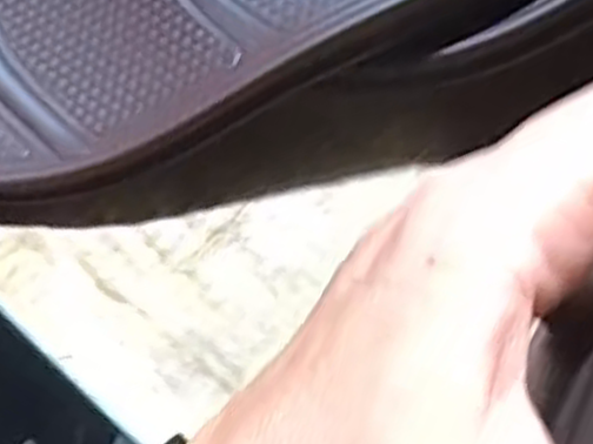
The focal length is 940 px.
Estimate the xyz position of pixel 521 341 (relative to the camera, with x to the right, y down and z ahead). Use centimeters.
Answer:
(3.3, 1.7, 14.2)

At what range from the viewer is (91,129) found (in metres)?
0.30

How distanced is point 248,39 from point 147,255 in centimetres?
7.8

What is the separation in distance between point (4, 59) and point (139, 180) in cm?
6.6

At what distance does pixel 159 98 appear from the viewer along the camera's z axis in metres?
0.30

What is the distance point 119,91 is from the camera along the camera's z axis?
0.30 m

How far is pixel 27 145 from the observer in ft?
1.00

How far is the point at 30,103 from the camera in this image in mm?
309

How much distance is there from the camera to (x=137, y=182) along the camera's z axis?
301 mm

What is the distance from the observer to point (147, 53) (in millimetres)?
302

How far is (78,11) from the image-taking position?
311mm

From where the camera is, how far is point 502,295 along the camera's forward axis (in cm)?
13.9

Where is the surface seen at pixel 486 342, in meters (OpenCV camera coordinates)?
(0.027, 0.017, 0.137)

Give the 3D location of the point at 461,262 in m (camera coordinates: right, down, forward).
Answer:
(0.024, 0.006, 0.141)
